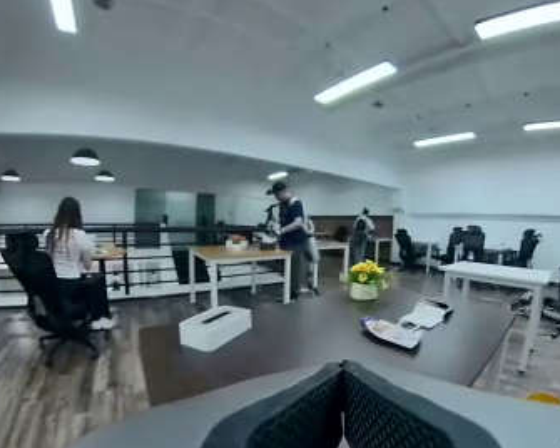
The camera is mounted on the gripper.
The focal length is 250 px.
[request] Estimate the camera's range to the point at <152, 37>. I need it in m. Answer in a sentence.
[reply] The distance between the lens and the point at <152, 37> is 3.19 m.
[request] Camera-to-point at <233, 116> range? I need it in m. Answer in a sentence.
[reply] As far as I can tell, the point at <233, 116> is 4.09 m from the camera.
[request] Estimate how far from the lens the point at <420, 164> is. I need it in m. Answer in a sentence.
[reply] In camera coordinates, the point at <420, 164> has a depth of 5.91 m.
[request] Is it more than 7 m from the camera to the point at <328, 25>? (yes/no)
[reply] No
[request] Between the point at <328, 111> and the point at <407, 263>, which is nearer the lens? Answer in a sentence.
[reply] Comparing the point at <407, 263> and the point at <328, 111>, the smaller distance from the camera belongs to the point at <328, 111>.
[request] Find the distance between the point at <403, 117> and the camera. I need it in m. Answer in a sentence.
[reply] The point at <403, 117> appears at a camera distance of 4.84 m.
